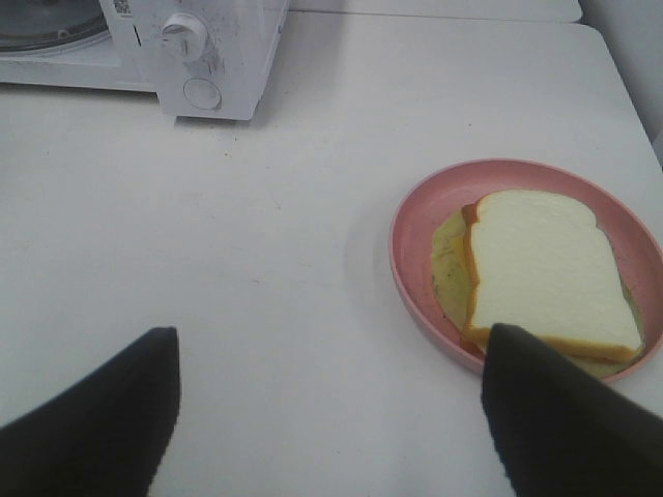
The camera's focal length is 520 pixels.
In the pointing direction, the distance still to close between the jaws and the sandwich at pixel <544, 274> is 22.2 cm.
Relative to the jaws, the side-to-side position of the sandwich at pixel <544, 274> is 15.3 cm to the right.
